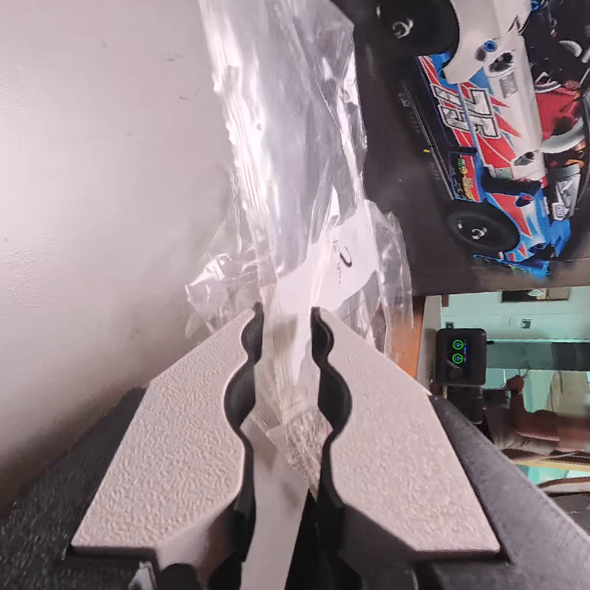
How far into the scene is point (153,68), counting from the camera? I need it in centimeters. Estimated at 16.0 centimeters.
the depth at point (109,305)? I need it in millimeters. Depth: 132 millimeters.
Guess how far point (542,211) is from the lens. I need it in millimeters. Point (542,211) sits about 313 millimeters away.
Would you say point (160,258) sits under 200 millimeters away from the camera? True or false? true
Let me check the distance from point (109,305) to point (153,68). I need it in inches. I'd say 3.5 inches.
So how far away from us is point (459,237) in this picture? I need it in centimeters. The depth is 33.6 centimeters.
